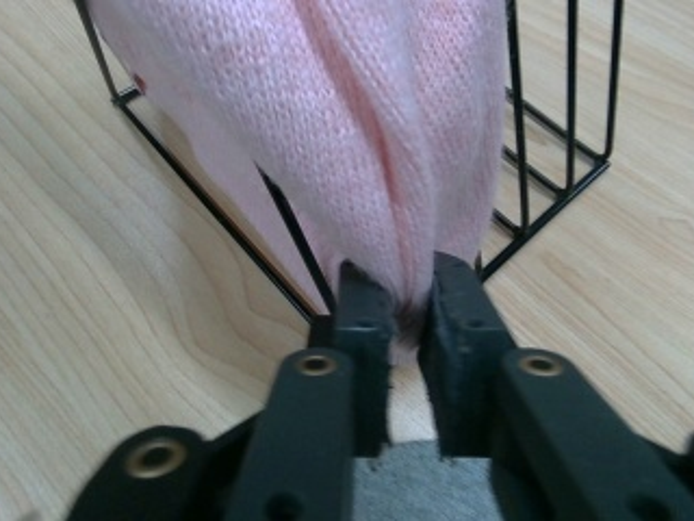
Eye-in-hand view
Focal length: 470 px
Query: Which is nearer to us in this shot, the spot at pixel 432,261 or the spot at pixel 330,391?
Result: The spot at pixel 330,391
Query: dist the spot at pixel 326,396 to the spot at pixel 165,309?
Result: 14.9 cm
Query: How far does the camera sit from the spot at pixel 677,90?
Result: 24.9 cm
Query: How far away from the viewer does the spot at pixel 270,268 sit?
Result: 20.1 cm
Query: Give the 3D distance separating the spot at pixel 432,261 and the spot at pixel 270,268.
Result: 11.9 cm
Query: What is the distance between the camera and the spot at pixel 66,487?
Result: 16.5 cm
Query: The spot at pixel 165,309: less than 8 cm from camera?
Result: No
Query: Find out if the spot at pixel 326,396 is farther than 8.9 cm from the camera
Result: No
